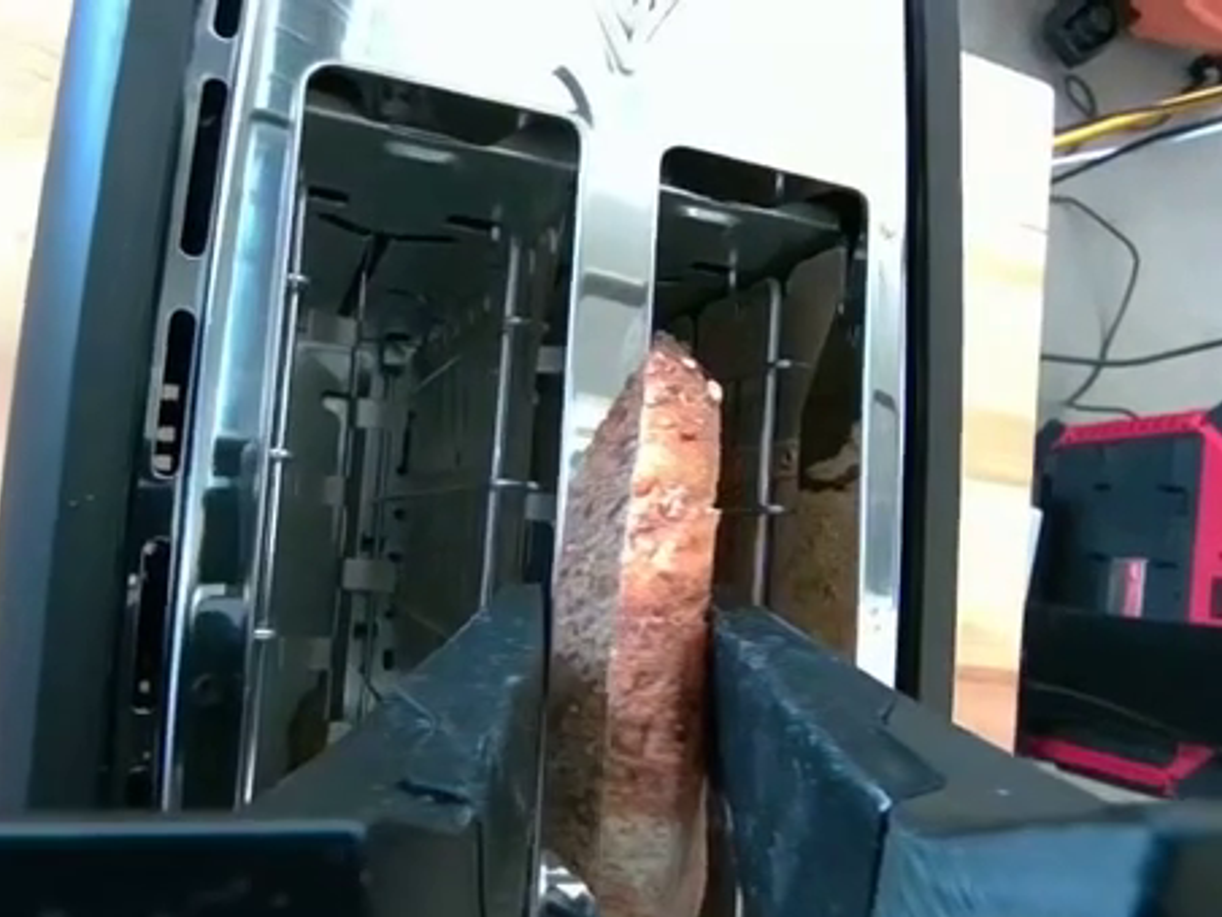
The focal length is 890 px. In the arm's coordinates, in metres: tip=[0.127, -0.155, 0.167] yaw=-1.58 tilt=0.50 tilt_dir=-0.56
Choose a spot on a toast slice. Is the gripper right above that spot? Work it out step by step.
Toast slice: pixel (636, 623)
Spot straight below the gripper: (641, 636)
Gap right in the image ~ -0.003 m
Gap up in the image ~ 0.002 m
Image right, in the arm's axes = (cos(yaw), sin(yaw)) = (cos(-1.58), sin(-1.58)) = (-0.009, -1.000)
Image up, in the arm's axes = (-sin(yaw), cos(yaw)) = (1.000, -0.009)
Move = gap right * image right + gap up * image up = -0.003 * (-0.009, -1.000) + 0.002 * (1.000, -0.009) = (0.002, 0.003) m
New position = tip + move = (0.127, -0.155) + (0.002, 0.003) = (0.129, -0.152) m
Length of the move = sqrt(0.002**2 + 0.003**2) = 0.004 m
Lined up (within 0.02 m)? 0.004 < 0.02, so yes
